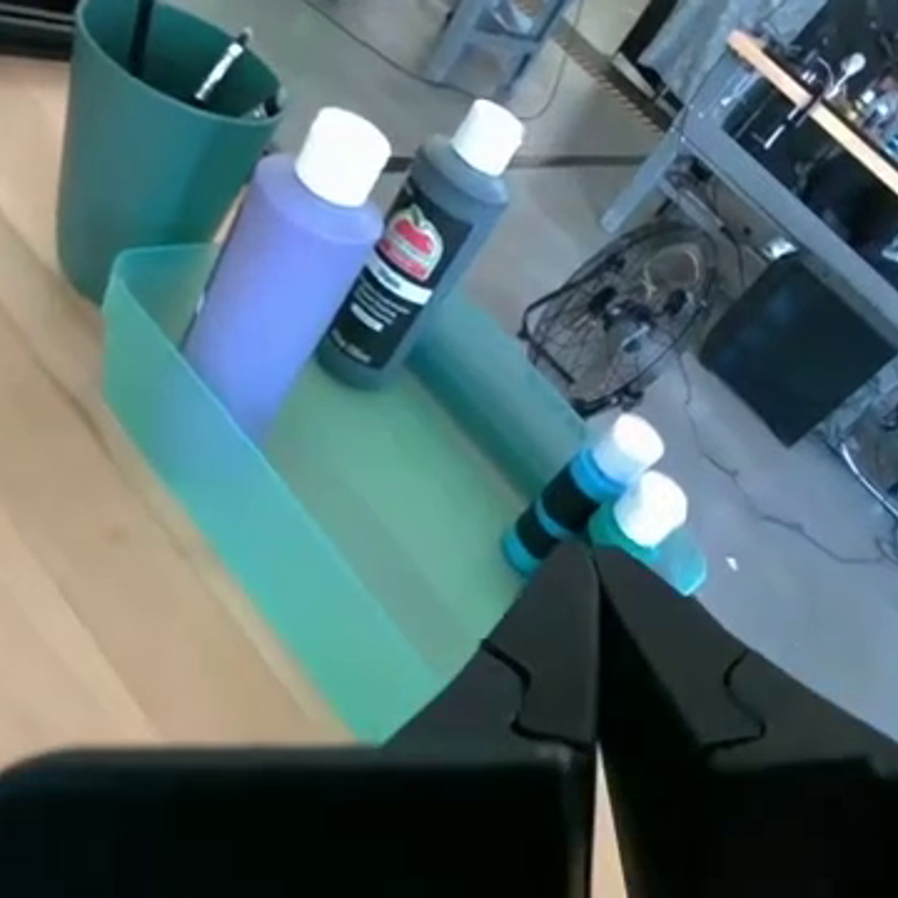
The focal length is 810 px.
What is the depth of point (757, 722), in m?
0.062
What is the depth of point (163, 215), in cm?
34.8
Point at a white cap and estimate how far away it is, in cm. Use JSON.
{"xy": [342, 153], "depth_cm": 27.6}
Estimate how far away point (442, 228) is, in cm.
38.2
